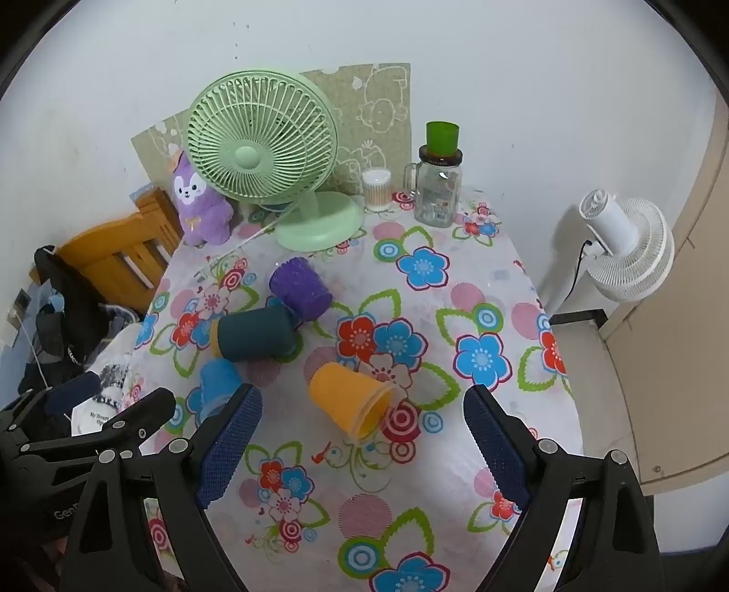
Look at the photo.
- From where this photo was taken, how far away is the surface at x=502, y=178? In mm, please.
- 545 millimetres
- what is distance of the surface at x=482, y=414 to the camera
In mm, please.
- 96 millimetres
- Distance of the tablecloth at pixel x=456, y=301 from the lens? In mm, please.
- 398 millimetres
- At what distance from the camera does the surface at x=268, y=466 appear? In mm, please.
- 289 millimetres
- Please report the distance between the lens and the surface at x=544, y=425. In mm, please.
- 277 millimetres
